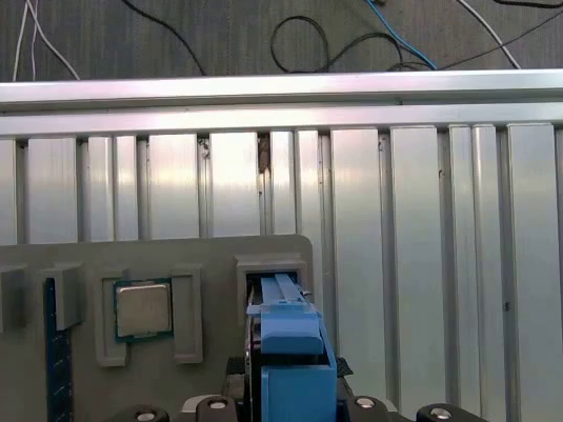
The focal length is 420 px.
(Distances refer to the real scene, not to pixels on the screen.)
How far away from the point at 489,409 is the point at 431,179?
0.518ft

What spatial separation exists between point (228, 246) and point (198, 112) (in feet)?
0.300

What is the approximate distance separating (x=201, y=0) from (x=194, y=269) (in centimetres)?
106.9

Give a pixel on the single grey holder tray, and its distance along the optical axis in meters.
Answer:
[219,258], 0.262 meters

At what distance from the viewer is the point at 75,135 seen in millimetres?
269

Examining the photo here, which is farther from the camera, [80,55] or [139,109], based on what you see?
[80,55]

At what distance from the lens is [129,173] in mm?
270

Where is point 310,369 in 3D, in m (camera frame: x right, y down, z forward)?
(0.008, 0.045, 0.117)

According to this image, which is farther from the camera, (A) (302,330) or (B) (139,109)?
(B) (139,109)

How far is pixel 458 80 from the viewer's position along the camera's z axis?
28.6 cm

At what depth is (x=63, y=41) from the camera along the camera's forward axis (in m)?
1.094

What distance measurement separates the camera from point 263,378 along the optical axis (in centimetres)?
11.5

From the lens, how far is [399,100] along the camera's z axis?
0.945 feet

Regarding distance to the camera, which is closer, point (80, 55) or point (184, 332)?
point (184, 332)

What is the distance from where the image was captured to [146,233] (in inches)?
10.67

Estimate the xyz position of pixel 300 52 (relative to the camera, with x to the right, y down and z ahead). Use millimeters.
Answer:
(50, -430, 1137)

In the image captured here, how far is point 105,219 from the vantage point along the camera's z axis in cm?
26.7

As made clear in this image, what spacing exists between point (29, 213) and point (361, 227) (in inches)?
8.67

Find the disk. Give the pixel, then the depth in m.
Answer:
[292,369], 0.117 m
